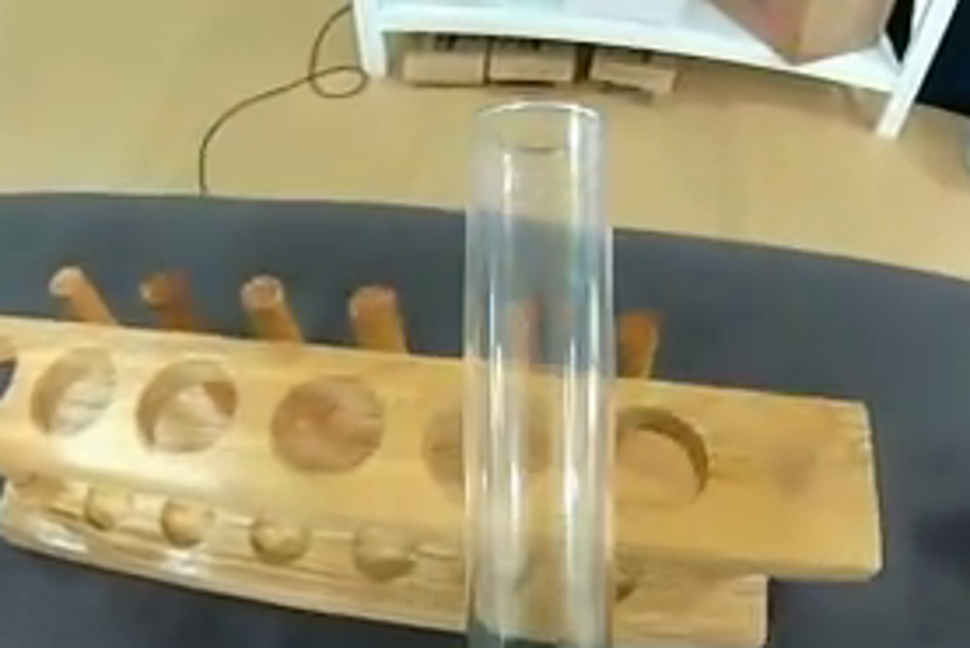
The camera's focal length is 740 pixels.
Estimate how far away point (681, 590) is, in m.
0.192
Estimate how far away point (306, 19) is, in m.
1.596
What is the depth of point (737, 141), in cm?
141.0
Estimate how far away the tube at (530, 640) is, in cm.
10.6
